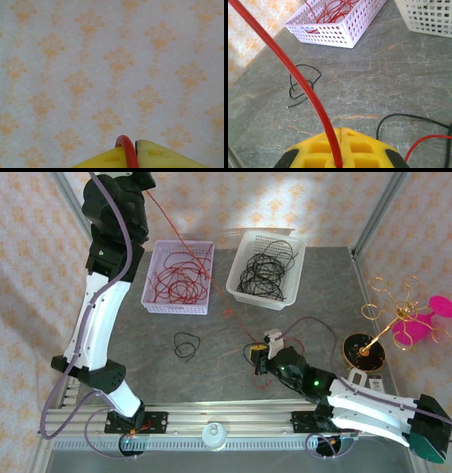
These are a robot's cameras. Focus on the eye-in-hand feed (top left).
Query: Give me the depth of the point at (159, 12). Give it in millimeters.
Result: 439 millimeters
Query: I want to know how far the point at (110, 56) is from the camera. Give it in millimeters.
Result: 475 millimeters
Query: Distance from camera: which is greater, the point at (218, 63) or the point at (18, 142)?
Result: the point at (18, 142)
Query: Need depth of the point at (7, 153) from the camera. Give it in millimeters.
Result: 560 millimeters
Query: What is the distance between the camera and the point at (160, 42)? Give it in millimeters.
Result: 448 millimeters
